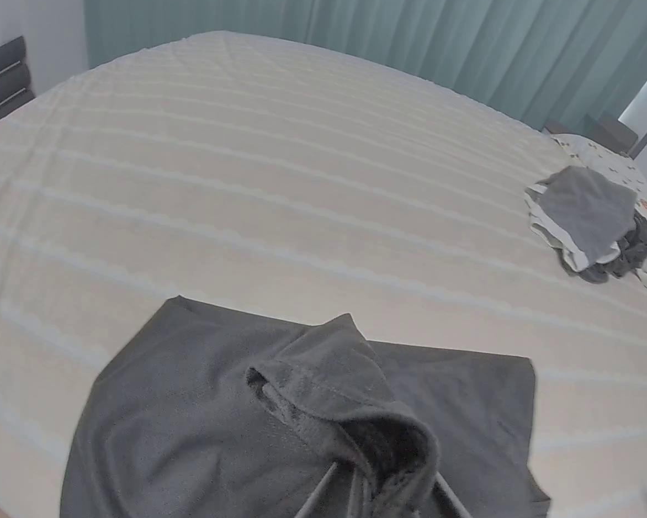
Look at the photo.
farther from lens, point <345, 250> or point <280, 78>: point <280, 78>
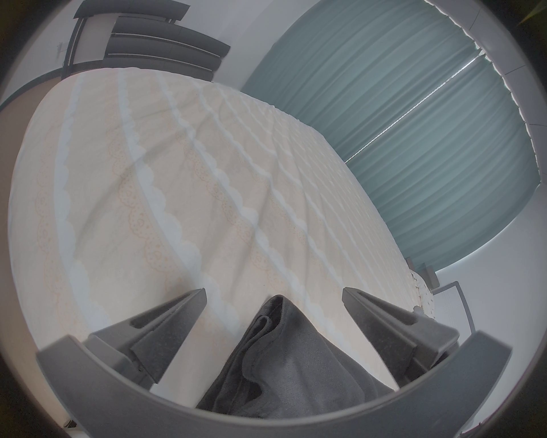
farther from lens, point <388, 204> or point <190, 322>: point <388, 204>
